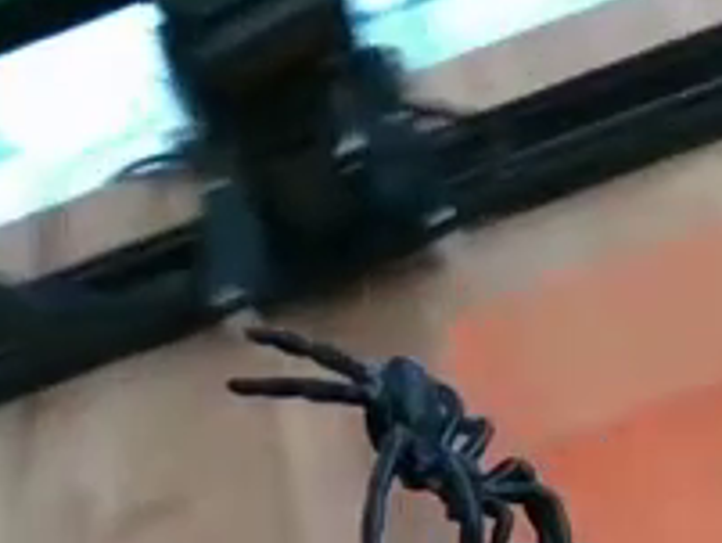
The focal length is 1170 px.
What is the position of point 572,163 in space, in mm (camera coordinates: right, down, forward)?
(106, -53, 580)

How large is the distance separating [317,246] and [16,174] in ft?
7.202

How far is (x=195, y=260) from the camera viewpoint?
0.617 meters

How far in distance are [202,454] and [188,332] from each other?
0.091m

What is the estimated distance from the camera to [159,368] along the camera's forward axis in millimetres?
576

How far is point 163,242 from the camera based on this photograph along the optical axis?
0.631 meters

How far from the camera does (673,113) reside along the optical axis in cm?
58.6

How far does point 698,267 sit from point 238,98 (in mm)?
208

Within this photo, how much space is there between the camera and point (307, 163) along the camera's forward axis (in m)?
0.553

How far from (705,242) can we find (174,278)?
0.922ft

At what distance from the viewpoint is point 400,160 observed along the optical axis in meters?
0.579

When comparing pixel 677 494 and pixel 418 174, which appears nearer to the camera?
pixel 677 494

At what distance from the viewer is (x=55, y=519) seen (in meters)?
0.513

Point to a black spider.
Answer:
(411, 454)

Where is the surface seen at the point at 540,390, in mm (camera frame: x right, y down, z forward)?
(69, 45, 441)

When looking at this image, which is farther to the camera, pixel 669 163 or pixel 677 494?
pixel 669 163

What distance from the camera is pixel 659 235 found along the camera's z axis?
53.2cm

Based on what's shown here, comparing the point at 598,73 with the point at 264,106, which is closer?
the point at 264,106
